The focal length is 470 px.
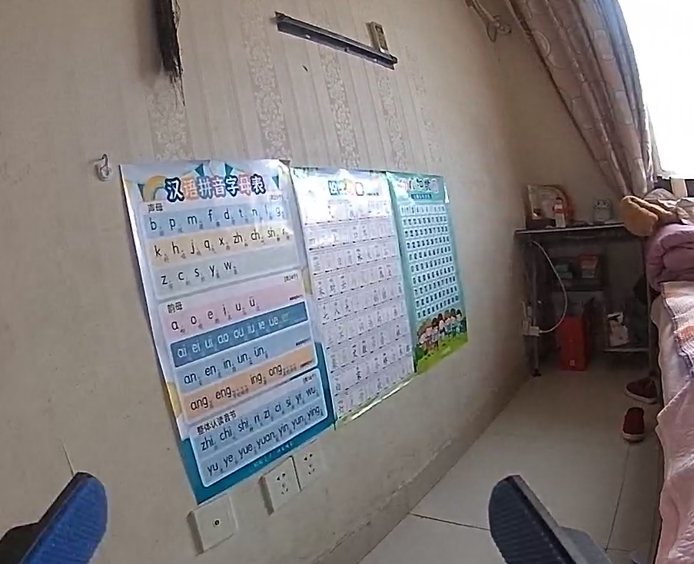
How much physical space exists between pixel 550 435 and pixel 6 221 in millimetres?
1783

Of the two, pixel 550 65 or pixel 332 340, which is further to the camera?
pixel 550 65

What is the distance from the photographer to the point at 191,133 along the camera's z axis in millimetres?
810

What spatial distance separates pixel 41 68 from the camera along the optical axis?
0.575 m

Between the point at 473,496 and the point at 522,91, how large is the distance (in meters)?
2.277

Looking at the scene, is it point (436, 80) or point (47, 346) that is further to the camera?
point (436, 80)

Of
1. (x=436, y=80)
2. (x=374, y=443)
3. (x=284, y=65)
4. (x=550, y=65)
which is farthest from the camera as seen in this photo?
(x=550, y=65)

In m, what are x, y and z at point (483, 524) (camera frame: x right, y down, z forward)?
(0.402, 0.662, 1.162)

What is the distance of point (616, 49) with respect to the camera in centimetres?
208.4

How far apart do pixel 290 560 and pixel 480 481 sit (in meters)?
0.747

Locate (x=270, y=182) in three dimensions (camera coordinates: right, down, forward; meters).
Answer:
(-0.155, -0.209, 0.957)

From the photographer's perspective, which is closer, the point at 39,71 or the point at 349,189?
the point at 39,71

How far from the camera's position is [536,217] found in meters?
2.520

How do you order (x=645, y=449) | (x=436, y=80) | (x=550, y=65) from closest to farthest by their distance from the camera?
(x=645, y=449) < (x=436, y=80) < (x=550, y=65)

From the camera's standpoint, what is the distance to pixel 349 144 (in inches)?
47.27

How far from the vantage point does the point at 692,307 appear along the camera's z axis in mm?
1216

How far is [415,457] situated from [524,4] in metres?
2.580

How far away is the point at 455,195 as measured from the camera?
5.648ft

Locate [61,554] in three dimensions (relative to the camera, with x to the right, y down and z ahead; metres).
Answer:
(-0.058, 0.054, 0.071)

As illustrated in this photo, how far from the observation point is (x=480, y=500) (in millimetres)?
1280

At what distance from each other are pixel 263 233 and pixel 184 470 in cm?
47.7

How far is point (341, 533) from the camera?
1043 millimetres

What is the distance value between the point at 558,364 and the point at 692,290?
3.378 ft
